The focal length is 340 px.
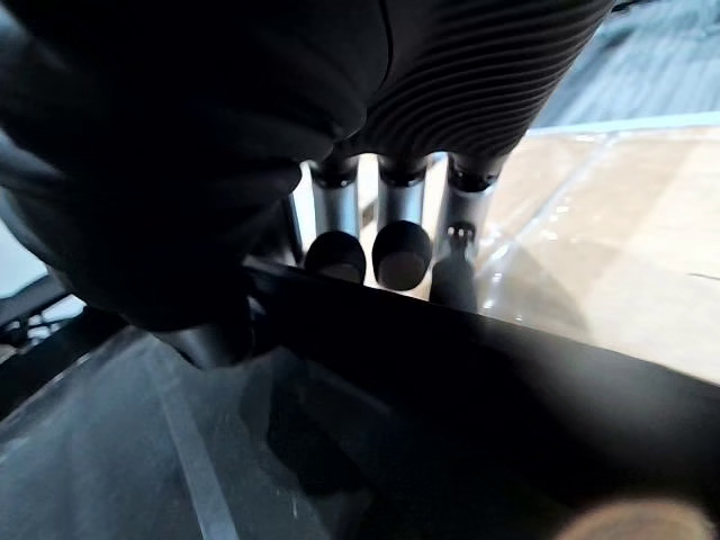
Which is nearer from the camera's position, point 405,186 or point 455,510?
point 455,510

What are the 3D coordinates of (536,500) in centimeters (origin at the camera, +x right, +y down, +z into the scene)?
(3.7, 4.3, 6.8)

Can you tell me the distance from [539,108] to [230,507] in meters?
0.12

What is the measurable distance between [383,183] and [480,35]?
2.47 inches

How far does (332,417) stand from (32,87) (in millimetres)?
91

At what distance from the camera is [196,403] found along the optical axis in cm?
12.9

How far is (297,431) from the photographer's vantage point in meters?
0.10

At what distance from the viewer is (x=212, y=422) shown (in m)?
0.12

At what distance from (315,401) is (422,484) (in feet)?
0.13

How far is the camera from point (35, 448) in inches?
6.18

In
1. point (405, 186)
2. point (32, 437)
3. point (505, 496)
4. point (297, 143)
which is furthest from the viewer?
point (32, 437)

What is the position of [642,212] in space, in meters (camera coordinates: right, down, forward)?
(0.129, -0.033, 0.151)

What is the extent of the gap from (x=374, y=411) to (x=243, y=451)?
0.144 ft

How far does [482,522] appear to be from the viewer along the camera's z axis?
0.225 feet

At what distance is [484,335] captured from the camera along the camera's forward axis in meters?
0.06

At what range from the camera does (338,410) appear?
9.9 centimetres

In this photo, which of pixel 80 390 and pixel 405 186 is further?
pixel 80 390

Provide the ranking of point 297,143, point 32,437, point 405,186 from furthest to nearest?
point 32,437 → point 405,186 → point 297,143

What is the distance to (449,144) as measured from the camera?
6.9 centimetres

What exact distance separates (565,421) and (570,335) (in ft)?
0.19

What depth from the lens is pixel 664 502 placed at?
5.8 centimetres

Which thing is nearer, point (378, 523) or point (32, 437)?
point (378, 523)

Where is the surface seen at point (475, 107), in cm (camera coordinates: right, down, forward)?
(2.1, -3.1, 5.9)
